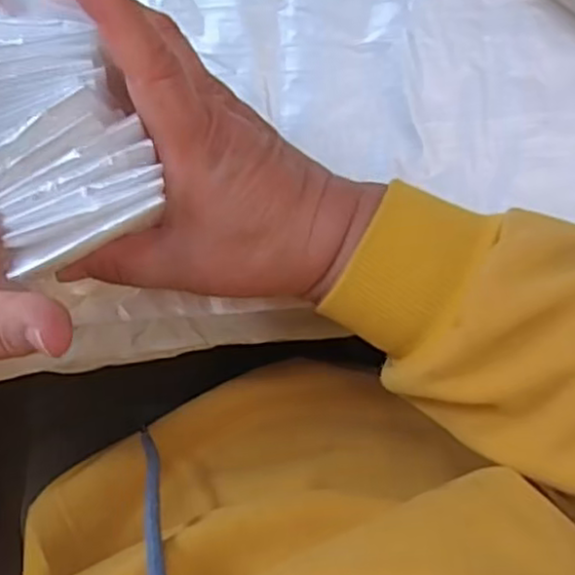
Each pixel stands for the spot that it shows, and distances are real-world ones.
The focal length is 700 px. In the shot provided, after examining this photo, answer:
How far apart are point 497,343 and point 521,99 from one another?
167mm

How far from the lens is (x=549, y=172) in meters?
0.385

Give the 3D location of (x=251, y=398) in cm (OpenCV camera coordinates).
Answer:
(-2.2, 6.7, 42.1)

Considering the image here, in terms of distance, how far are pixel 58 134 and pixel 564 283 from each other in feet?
0.667

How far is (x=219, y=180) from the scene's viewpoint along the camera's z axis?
0.275m

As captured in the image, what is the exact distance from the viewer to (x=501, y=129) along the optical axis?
0.382 m

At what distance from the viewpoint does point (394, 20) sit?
36.8 cm

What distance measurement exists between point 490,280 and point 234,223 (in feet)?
0.340

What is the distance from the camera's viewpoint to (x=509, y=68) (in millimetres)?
379

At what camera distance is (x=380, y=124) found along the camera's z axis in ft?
1.221

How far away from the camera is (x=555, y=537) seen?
23.8 centimetres

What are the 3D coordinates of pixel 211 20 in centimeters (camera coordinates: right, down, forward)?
(-3.9, -13.7, 35.7)

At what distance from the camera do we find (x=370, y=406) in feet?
1.305

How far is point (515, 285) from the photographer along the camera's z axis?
27.9 cm

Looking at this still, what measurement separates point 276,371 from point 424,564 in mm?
215

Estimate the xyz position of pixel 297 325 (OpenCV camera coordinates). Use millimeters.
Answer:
(5, 20, 369)

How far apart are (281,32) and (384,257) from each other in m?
0.146
